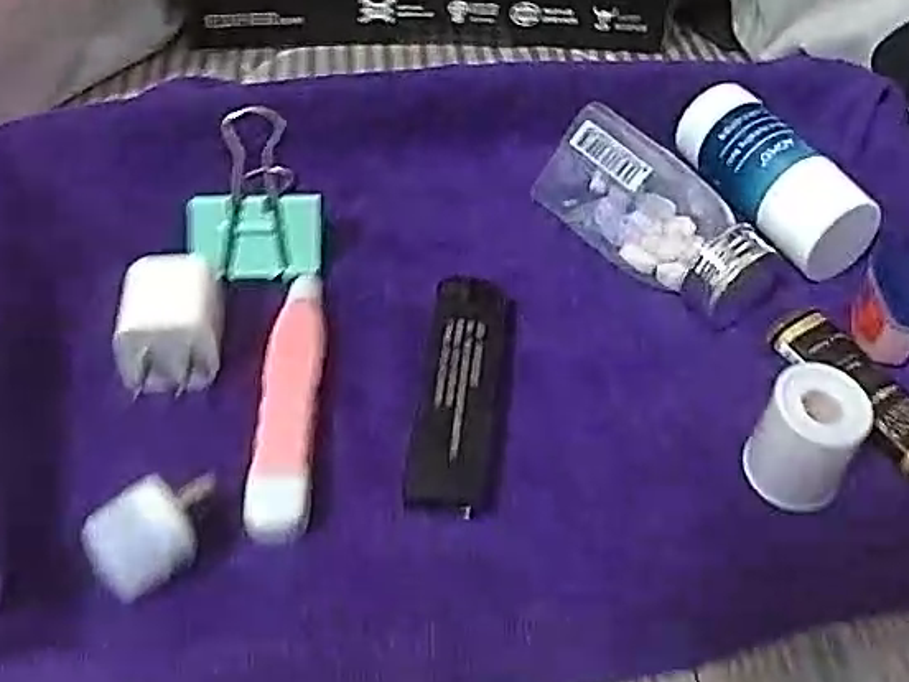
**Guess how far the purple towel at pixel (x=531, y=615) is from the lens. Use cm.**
21.3 centimeters

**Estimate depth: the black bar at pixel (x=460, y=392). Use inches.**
10.8 inches

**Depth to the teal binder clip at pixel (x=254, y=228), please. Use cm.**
29.7 centimeters

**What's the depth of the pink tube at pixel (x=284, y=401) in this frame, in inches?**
10.4 inches

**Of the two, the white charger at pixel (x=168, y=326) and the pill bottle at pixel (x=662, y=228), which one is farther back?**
The pill bottle

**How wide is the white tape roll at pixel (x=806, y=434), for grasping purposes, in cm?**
2.7 centimeters

